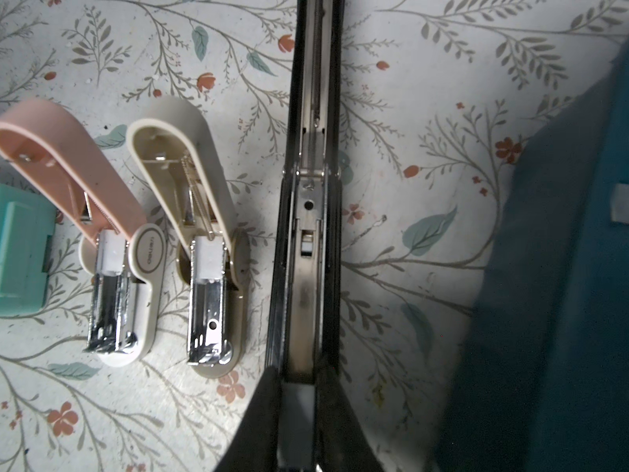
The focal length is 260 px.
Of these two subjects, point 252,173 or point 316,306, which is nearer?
point 316,306

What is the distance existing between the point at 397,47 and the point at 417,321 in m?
0.143

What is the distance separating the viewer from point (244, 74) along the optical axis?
155 millimetres

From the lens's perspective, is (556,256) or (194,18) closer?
(556,256)

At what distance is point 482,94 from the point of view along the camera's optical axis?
0.149 meters

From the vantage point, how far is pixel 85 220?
0.361 feet

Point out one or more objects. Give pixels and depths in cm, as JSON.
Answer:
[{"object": "beige stapler", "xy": [181, 156], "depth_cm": 8.3}, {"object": "pink stapler", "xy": [71, 164], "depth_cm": 8.5}, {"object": "long black stapler", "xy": [315, 122], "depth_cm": 12.0}]

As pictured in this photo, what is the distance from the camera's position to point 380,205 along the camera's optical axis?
0.463ft

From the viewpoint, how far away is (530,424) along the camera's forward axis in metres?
0.067

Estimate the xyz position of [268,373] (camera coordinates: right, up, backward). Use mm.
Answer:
(-15, -42, -87)

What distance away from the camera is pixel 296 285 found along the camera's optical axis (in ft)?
0.342

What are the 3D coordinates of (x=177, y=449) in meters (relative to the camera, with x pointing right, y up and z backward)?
(-0.067, -0.096, -0.126)

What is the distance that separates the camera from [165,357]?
13.2 cm

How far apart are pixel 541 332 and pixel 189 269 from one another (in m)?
0.127

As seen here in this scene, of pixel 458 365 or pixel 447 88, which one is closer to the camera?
pixel 458 365

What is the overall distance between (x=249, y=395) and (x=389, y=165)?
13.1 cm

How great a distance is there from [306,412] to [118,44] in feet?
0.726

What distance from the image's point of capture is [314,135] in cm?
12.0
